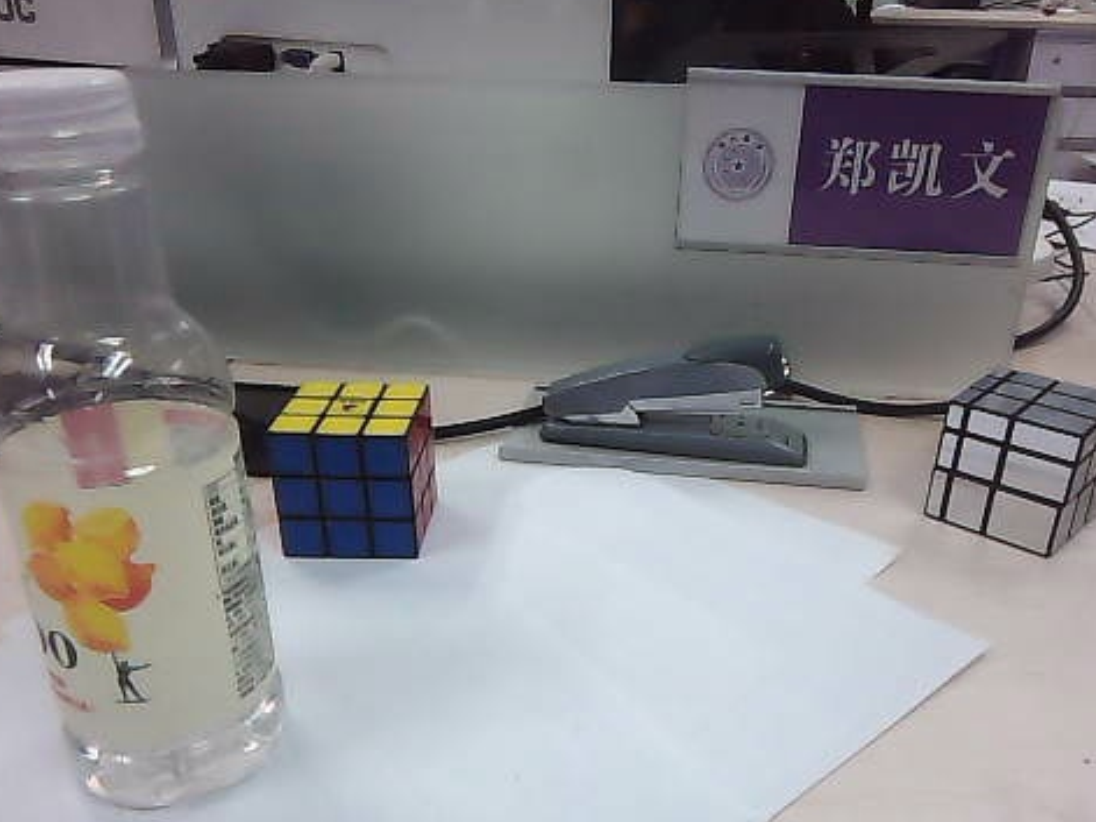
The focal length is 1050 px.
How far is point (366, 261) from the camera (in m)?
0.614
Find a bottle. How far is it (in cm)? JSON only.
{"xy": [122, 466], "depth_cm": 26.7}
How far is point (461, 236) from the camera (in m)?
0.597
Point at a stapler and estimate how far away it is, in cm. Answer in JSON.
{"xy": [678, 408], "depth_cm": 52.6}
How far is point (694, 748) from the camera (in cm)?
34.2
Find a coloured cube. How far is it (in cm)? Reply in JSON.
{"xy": [354, 462], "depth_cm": 42.4}
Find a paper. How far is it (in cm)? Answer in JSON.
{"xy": [494, 739], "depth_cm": 34.5}
